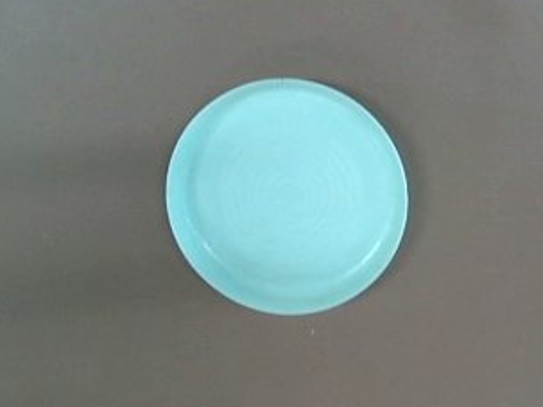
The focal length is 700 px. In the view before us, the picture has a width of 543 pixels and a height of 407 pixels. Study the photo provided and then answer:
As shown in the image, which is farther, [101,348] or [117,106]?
[101,348]

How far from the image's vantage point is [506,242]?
0.53 meters

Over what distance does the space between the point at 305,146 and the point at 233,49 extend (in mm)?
90

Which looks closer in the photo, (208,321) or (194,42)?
(194,42)

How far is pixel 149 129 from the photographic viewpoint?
1.825 feet

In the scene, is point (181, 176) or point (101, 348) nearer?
point (181, 176)

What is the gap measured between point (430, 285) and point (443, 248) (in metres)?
0.03

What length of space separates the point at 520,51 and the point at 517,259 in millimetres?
164

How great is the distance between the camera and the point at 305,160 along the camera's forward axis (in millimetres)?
540

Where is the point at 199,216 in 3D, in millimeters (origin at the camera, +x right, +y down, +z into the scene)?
(-54, 10, 566)

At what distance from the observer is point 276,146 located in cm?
54.1

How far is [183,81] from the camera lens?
21.35 inches

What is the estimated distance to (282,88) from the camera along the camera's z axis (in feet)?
1.74

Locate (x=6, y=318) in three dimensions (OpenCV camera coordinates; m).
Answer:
(-0.215, 0.094, 0.618)

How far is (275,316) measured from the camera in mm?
579

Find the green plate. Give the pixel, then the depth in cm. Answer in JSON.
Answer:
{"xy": [287, 196], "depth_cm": 55.0}

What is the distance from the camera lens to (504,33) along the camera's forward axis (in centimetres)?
49.2

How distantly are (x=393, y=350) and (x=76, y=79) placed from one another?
0.33 m
